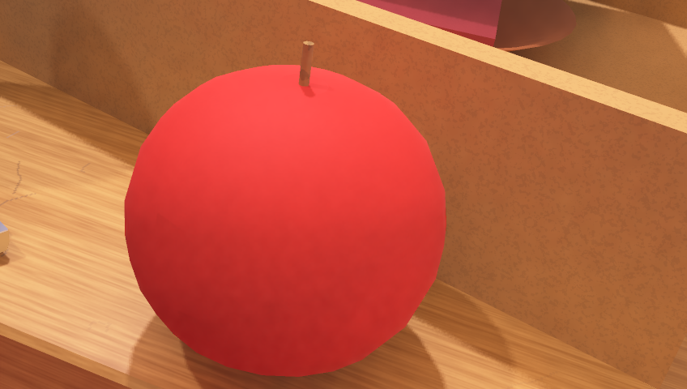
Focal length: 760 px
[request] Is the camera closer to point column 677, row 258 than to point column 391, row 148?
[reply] No.
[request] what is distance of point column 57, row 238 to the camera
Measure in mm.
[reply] 239 mm.
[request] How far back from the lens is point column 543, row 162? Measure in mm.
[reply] 212 mm.
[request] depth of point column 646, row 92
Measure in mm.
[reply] 415 mm.
